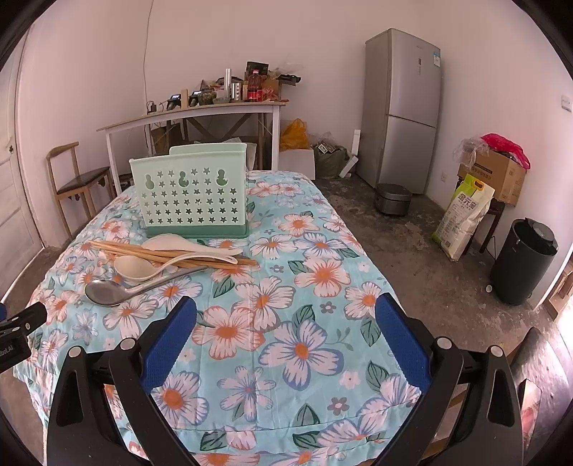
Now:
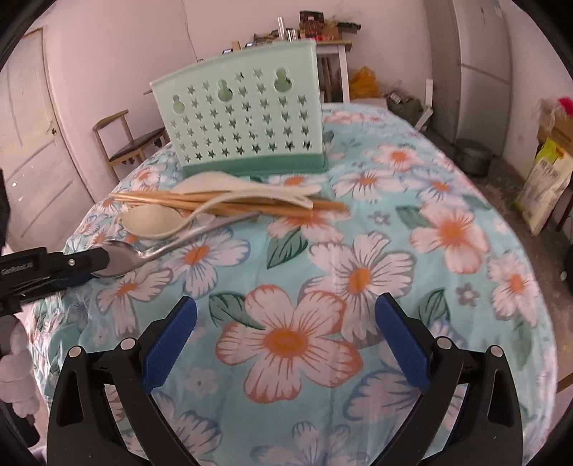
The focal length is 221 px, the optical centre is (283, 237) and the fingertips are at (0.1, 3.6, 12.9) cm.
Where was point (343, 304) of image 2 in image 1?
[254, 313]
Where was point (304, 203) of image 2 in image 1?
[232, 261]
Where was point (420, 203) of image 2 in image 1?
[304, 257]
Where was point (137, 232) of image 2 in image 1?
[125, 275]
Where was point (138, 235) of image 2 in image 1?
[126, 278]
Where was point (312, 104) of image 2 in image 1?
[239, 194]
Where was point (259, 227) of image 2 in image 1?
[206, 275]
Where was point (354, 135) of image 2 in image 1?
[269, 207]
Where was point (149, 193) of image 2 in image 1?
[123, 245]
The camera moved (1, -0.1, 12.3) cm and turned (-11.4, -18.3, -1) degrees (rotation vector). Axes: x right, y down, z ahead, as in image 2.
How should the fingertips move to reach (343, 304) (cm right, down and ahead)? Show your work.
In image 1: (254, 313)
Lens distortion: small
With the camera's turn undone = (254, 313) rotated by (11.4, 18.3, 1) degrees = (324, 267)
Parallax in y = 267 − 304 = -37 px
Pixels from centre = 267 − 237 = 30 px
Depth = (focal length × move down − pixels from centre × move ahead) / parallax = (221 × (-0.1) − 30 × 12.3) / (-37) = (-22.1 − 369) / (-37) = -391.1 / (-37) = 10.6 cm
Right of the camera ≈ 3.1 cm
Down from the camera ≈ 3.4 cm
From the fingertips = (right, down, depth) − fingertips = (3.1, 3.4, 10.6) − (0.1, 3.6, 12.9) = (3.0, -0.2, -2.3) cm
Would the fingertips close on that exact spot? maybe
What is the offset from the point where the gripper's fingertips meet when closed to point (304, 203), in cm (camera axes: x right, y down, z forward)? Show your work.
In image 1: (232, 261)
Lens distortion: too large to triangulate
Depth ≈ 16.9 cm
Right of the camera = (x − centre x) × depth / focal length = (304 − 283) × 16.9 / 221 = 1.6 cm
Down from the camera = (y − centre y) × depth / focal length = (203 − 237) × 16.9 / 221 = -2.6 cm
From the fingertips = (right, down, depth) − fingertips = (1.6, -2.6, 16.9) − (0.1, 3.6, 12.9) = (1.5, -6.2, 4.0) cm
Would the fingertips close on that exact spot? no
